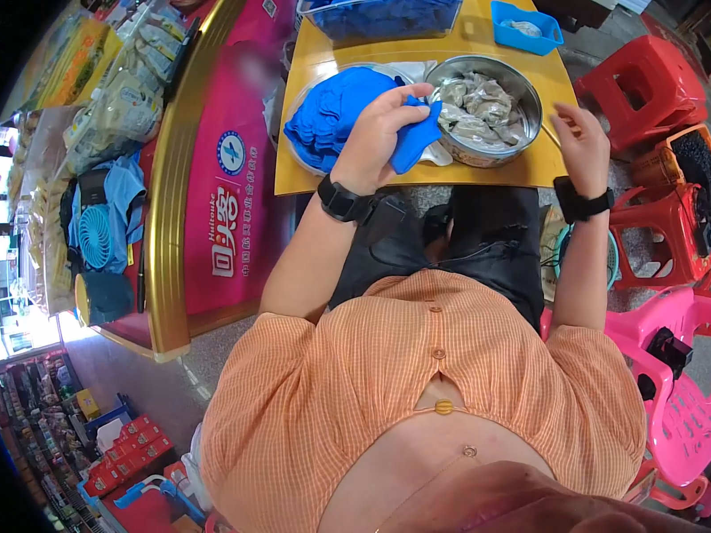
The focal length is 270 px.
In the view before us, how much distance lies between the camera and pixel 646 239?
24.14 inches

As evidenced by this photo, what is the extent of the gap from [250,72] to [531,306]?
73.2cm

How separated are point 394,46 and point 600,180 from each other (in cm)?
44.4

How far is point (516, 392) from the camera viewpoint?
0.189 m

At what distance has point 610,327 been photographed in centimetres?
52.4

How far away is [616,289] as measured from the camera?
679mm

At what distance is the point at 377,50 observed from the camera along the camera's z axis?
1.364ft

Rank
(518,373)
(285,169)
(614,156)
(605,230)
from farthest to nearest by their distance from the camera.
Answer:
1. (614,156)
2. (285,169)
3. (605,230)
4. (518,373)

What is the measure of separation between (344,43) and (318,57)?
2.49 inches

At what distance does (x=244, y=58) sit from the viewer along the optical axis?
42.0cm

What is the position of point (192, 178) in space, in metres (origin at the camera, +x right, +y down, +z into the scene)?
(-0.265, -0.141, 0.366)

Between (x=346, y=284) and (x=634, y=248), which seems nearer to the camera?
(x=346, y=284)

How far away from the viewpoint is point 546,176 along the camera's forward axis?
1.198 ft

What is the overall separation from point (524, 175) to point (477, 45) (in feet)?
0.981

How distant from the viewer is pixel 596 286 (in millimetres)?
264

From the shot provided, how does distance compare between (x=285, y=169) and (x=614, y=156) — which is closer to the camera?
(x=285, y=169)

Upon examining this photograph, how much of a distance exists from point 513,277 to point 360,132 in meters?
0.336

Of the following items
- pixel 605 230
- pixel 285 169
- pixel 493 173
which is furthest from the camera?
pixel 285 169

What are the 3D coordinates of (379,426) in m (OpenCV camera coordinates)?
(0.015, 0.120, 0.179)

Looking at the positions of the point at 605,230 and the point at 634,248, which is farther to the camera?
the point at 634,248

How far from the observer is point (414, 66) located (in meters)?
0.402

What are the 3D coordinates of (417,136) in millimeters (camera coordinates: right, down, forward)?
(58, -130, 243)

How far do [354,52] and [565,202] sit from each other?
476 mm
